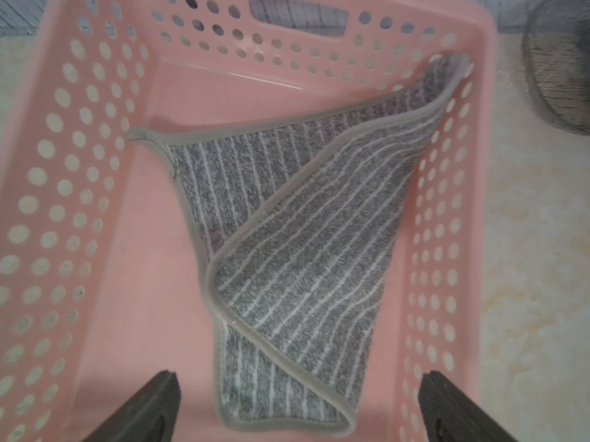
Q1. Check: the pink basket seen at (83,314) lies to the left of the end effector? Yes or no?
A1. yes

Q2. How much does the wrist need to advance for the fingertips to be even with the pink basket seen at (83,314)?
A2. 0.070m

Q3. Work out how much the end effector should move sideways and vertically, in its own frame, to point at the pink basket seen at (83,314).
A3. left 0.163m, then down 0.045m

